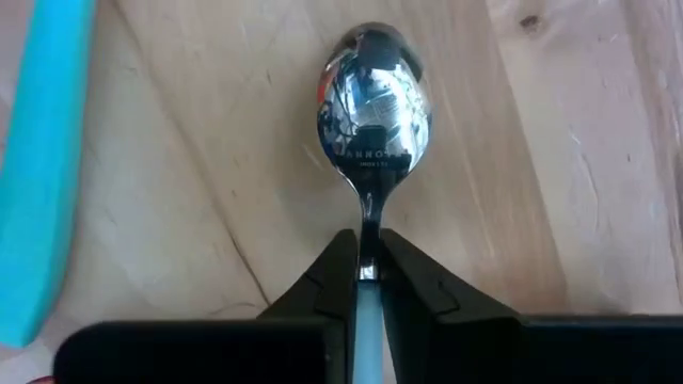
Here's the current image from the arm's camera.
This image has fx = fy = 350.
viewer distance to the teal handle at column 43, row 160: 96 mm
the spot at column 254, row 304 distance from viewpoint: 122 mm
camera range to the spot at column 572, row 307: 119 mm
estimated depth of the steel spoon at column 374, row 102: 88 mm
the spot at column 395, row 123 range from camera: 89 mm
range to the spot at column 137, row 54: 98 mm
